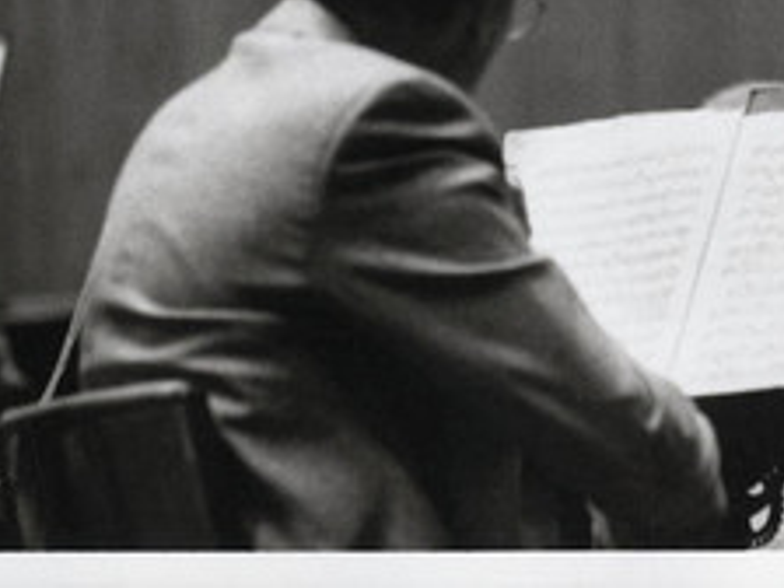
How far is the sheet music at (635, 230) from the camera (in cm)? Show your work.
Edges: (673, 111), (673, 382)
Physical size ≈ 26.6 cm
Apparent size = 382 - 111 = 271 px
Focal length ≈ 6590 px
Depth = focal length · physical size / apparent size = 6590 · 26.6 / 271 = 646.8 cm
